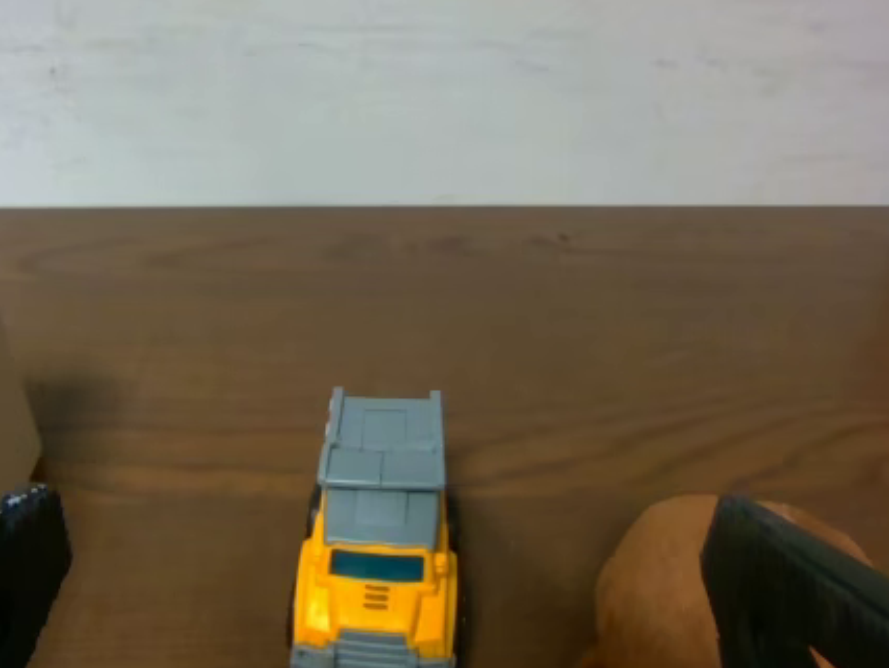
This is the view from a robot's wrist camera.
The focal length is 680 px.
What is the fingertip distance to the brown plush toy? 15 cm
